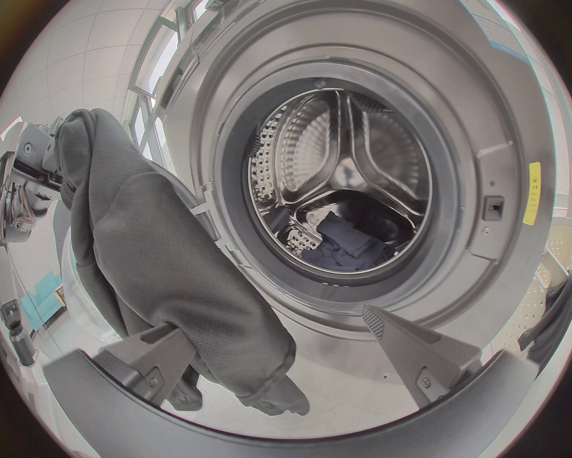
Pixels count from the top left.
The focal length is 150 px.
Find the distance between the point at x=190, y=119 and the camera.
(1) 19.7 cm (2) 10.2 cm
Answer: (1)
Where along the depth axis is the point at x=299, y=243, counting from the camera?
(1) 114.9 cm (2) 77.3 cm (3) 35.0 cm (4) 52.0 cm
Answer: (4)
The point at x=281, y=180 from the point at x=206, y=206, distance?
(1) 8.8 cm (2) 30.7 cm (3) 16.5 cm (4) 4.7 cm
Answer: (2)
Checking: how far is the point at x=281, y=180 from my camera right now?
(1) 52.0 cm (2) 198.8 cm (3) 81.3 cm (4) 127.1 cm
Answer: (1)
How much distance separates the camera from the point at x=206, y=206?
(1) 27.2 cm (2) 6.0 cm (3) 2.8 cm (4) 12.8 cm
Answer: (1)
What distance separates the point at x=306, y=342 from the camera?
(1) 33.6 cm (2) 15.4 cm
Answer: (1)
